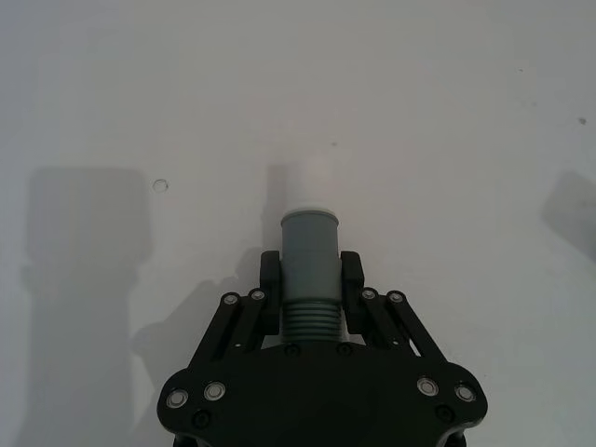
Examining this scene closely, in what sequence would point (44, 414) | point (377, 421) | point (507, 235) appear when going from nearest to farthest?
point (377, 421) → point (44, 414) → point (507, 235)

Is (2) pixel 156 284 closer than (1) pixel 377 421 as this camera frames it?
No

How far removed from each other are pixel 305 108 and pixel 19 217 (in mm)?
152

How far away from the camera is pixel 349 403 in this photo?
9.6 centimetres

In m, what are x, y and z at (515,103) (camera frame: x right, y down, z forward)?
(0.141, -0.078, 0.235)

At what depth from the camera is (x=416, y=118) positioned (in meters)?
0.21

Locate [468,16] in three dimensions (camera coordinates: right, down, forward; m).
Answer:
(0.122, -0.148, 0.257)

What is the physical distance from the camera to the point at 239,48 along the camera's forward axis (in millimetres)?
214

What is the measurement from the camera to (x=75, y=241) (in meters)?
0.17

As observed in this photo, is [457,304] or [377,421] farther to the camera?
[457,304]

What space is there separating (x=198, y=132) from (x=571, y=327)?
21.6cm

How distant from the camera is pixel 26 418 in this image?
5.55 inches

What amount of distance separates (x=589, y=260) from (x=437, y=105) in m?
0.12

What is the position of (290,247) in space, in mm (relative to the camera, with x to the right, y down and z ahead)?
(-3, 10, 160)

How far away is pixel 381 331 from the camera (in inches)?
5.10

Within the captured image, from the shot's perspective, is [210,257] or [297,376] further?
[210,257]

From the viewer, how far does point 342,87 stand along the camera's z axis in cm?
21.5

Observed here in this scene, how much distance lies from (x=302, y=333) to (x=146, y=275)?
76mm

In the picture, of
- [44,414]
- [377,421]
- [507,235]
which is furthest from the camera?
[507,235]

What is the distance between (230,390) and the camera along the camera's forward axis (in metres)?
0.10

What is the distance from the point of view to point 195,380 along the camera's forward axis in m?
0.10

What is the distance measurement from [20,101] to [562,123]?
12.45 inches

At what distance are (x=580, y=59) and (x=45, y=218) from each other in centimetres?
35.5
